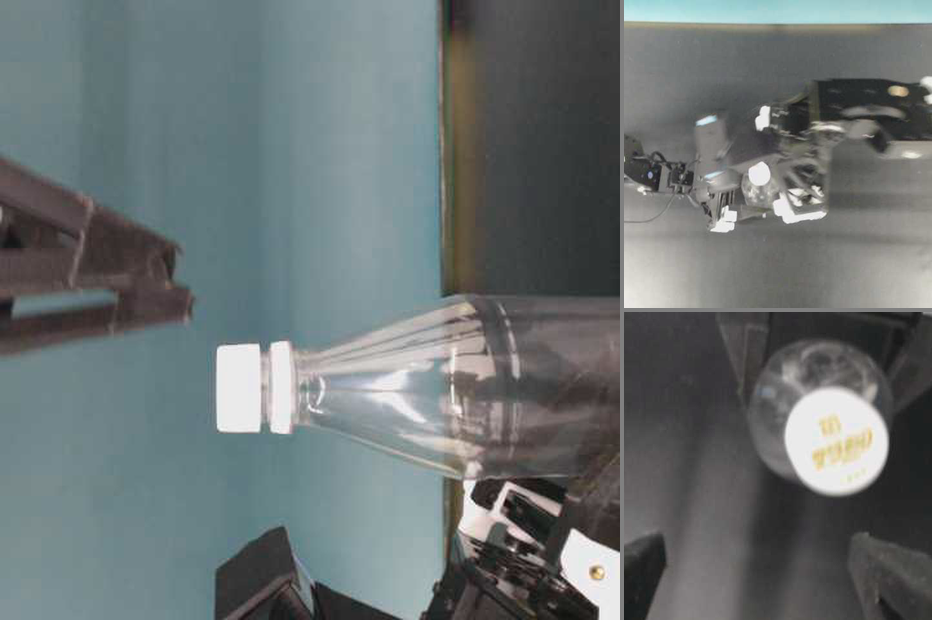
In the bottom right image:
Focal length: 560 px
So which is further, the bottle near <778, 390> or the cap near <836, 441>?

I think the bottle.

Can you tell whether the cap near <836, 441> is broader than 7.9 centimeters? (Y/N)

N

